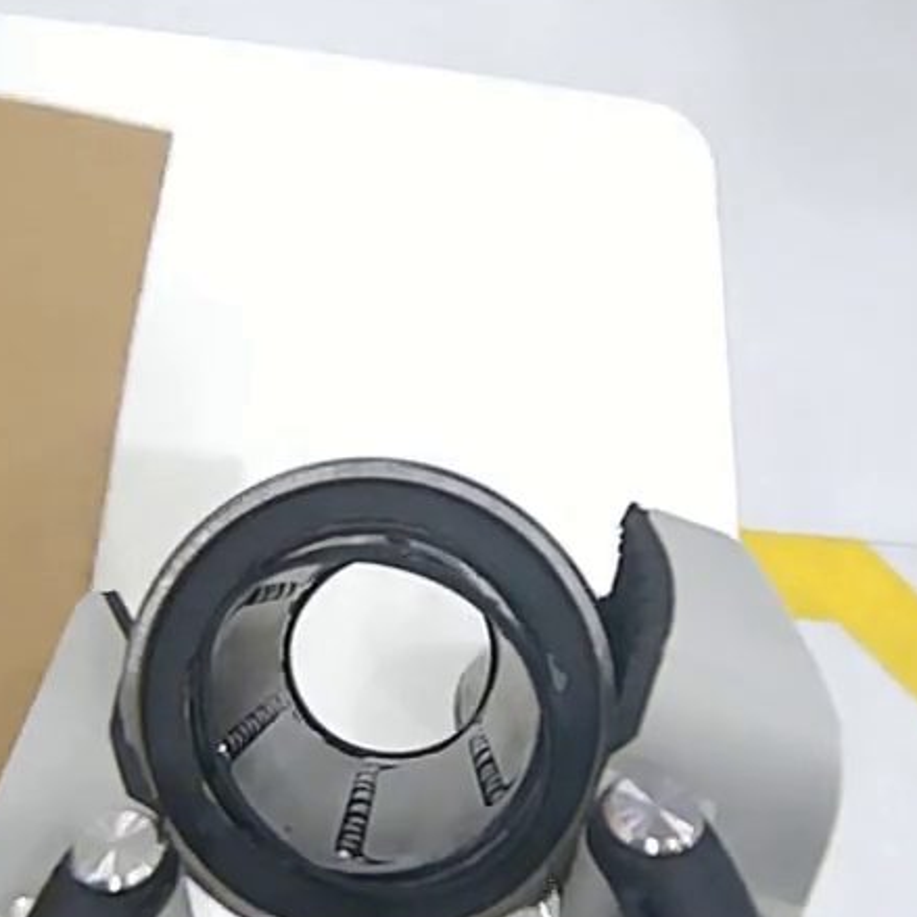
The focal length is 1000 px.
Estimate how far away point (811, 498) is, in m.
1.09
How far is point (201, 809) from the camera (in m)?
0.10
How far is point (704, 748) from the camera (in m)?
0.09
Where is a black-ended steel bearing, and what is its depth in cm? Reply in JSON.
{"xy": [326, 842], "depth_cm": 10.0}
